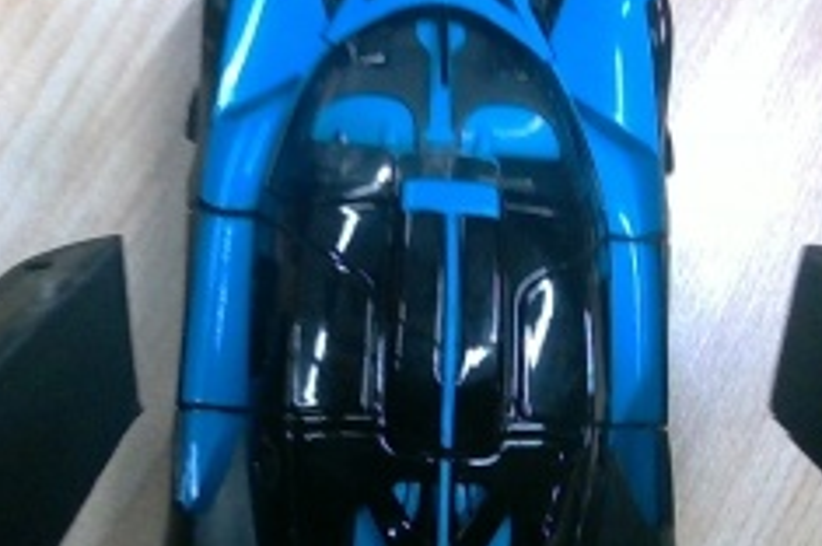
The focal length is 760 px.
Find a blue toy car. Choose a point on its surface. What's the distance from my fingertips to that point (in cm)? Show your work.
Where the fingertips would meet: at (449, 303), depth ≈ 11.4 cm
Blue toy car: at (424, 498), depth ≈ 8.7 cm
Ahead = object depth - fingertip depth = 8.7 - 11.4 = -2.7 cm
Right of the fingertips ≈ -0.5 cm
Down from the fingertips ≈ 2.1 cm
Distance = √(ahead² + right² + down²) = √((-2.7)² + (-0.5)² + 2.1²) = 3.5 cm
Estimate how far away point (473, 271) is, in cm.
9.2
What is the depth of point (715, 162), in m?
0.13
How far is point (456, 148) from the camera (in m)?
0.10
